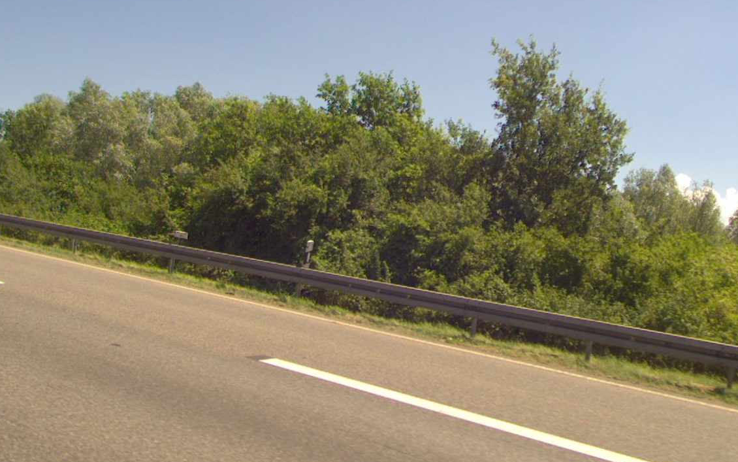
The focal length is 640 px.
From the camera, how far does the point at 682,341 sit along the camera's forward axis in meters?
9.03

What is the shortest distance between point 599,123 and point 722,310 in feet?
27.1

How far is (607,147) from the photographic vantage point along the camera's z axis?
17.1 meters

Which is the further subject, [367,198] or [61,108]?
[61,108]

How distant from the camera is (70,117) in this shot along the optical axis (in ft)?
205

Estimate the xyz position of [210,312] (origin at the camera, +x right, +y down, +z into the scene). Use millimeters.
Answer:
(-2589, 1279, 10725)

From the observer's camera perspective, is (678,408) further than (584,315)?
No

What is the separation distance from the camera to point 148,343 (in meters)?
7.62

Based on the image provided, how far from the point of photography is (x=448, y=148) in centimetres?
1888

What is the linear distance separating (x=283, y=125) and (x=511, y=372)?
1284cm

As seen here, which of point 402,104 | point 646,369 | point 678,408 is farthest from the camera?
point 402,104

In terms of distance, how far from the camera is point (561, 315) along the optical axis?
33.0 feet

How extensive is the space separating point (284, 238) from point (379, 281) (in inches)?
156

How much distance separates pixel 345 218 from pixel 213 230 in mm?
4110

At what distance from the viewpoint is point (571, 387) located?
26.5 feet

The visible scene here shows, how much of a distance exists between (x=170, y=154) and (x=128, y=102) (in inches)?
378

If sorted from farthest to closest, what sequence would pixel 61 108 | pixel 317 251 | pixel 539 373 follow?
pixel 61 108, pixel 317 251, pixel 539 373

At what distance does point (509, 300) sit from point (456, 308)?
196cm

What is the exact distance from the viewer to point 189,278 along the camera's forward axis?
15.8 metres

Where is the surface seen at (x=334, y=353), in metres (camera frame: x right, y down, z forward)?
(-0.44, 1.52, 8.29)

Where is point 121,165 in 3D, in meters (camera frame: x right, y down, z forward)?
(-19.55, -5.01, 52.36)

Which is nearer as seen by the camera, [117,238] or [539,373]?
[539,373]

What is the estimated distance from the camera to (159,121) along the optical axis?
54005 millimetres
